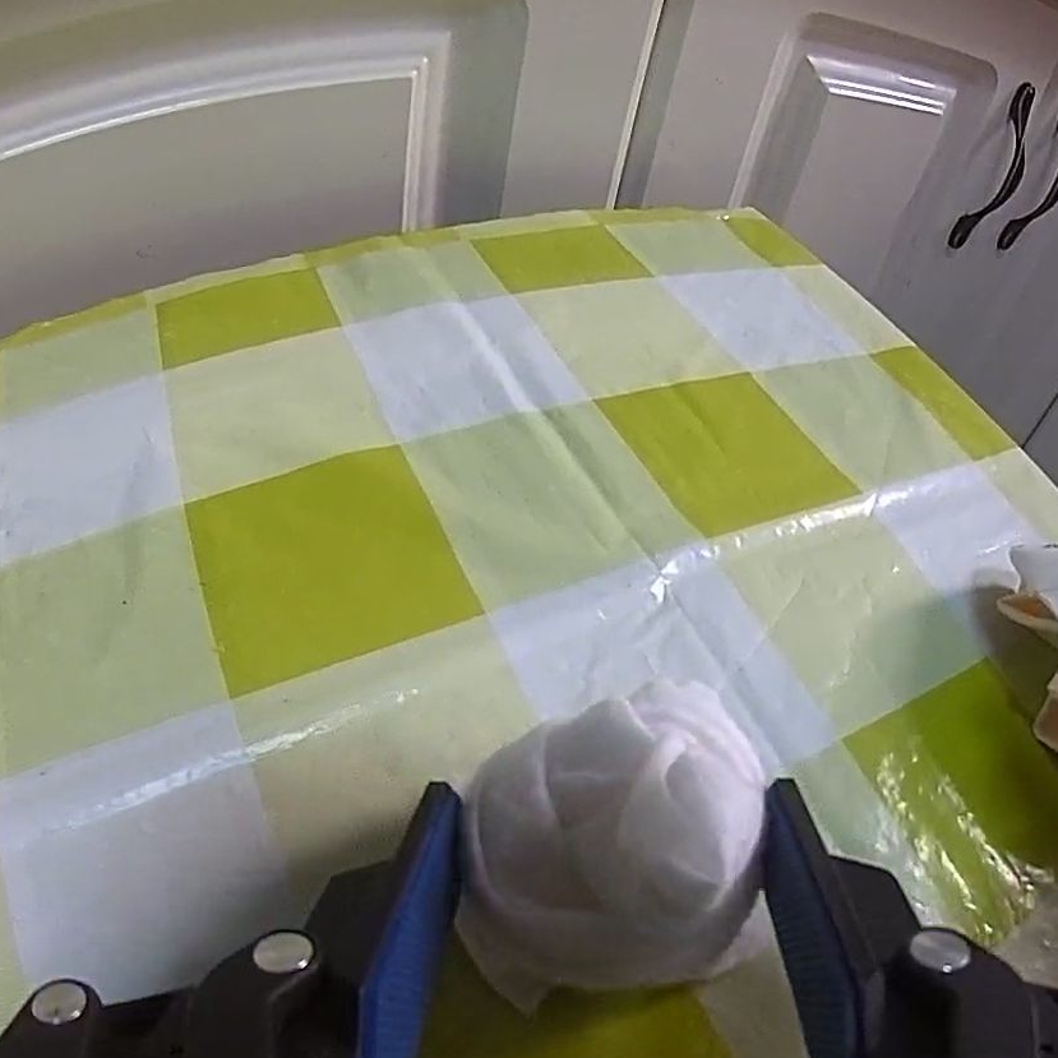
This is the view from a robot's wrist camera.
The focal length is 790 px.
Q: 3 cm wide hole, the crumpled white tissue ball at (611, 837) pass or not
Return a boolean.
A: False
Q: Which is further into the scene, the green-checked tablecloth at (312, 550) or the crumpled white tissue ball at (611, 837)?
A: The green-checked tablecloth is further.
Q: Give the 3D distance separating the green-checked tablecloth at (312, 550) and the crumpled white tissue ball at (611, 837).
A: Just about 10.2 cm.
